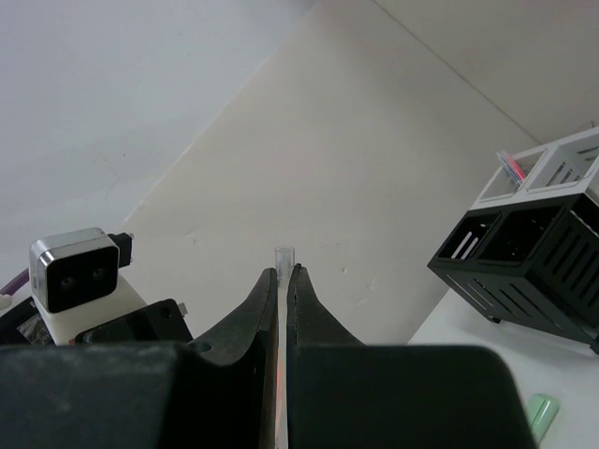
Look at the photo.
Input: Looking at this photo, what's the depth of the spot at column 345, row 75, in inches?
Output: Close to 28.8 inches.
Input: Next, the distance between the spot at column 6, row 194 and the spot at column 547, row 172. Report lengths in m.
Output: Estimated: 0.884 metres.
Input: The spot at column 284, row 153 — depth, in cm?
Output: Approximately 71.4 centimetres.
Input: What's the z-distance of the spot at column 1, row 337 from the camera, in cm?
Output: The camera is 24.7 centimetres from the spot at column 1, row 337.
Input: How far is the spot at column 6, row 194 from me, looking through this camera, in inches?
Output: Estimated at 26.9 inches.
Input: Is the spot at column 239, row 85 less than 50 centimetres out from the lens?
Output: no
